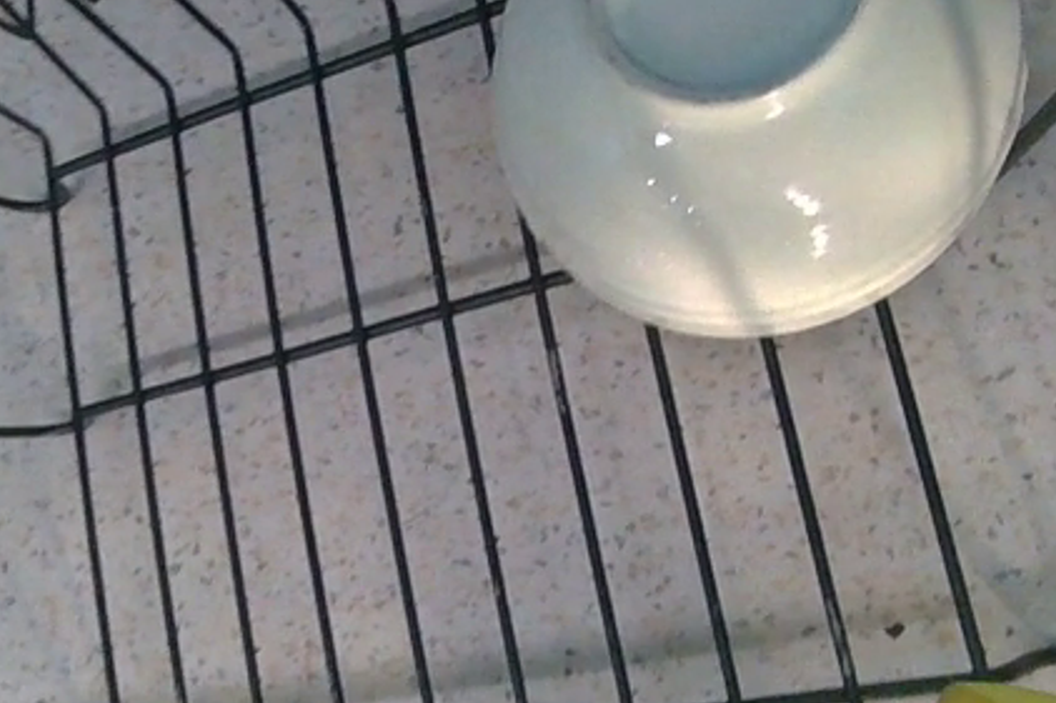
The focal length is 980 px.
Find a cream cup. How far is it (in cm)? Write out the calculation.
Location: (769, 66)
Opposite edges: (497, 132), (1019, 13)
Span in the image = √((1019 - 497)² + (132 - 13)²) = 535 px
Physical span ≈ 10.2 cm
Depth = focal length × physical span / span in the image = 980 × 10.2 / 535 = 18.7 cm
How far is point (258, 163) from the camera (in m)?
0.316
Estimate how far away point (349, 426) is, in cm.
29.4
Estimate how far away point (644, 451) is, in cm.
25.9
